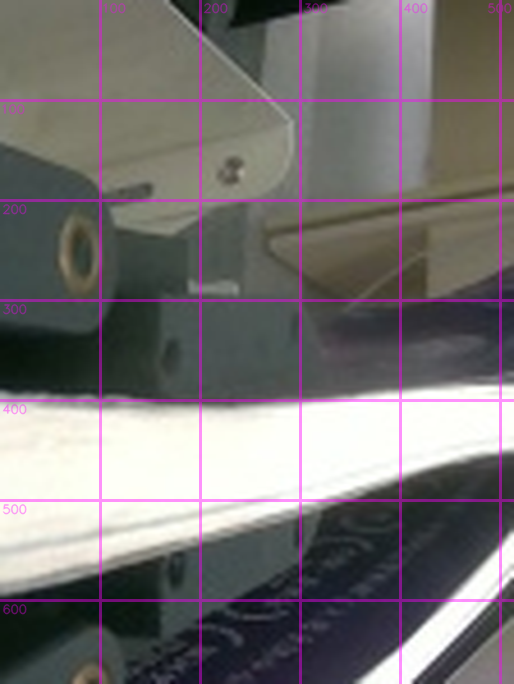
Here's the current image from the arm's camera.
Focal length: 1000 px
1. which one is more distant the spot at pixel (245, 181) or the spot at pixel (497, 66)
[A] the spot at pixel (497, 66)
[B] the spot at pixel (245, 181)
A
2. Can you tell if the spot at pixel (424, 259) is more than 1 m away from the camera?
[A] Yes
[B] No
A
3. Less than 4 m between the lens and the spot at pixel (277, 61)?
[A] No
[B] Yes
B
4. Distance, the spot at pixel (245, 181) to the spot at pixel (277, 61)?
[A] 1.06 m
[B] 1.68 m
B
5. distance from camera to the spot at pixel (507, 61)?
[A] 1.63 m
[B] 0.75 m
A
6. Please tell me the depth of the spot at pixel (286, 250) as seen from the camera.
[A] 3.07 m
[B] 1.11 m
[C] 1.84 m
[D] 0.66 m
C
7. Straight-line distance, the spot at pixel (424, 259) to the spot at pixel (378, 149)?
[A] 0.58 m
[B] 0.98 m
A
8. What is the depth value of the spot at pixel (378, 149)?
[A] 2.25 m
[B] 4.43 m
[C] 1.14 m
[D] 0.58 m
A
